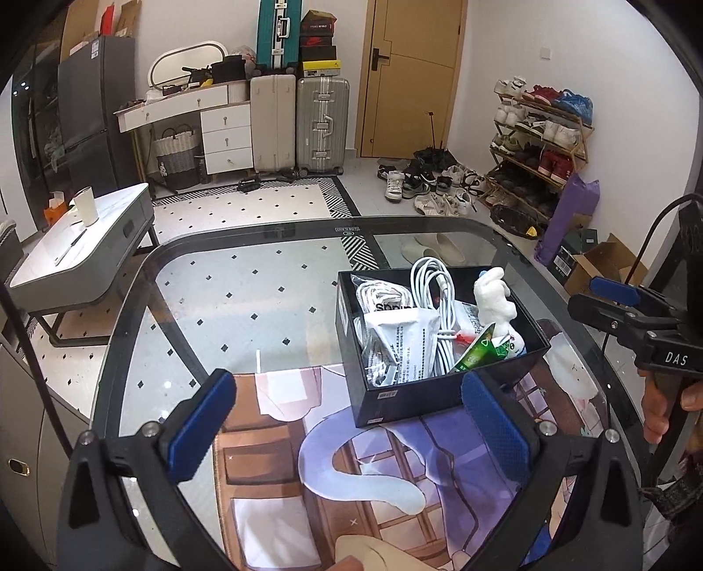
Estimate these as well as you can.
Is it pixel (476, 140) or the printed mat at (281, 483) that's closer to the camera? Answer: The printed mat at (281, 483).
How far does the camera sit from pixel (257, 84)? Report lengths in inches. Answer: 48.8 in.
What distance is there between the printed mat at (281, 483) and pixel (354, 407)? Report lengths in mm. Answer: 89 mm.
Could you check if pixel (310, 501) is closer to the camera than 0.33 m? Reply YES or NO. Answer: YES.
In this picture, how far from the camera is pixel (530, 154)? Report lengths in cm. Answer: 124.1 cm.
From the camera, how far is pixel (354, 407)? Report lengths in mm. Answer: 206 mm.
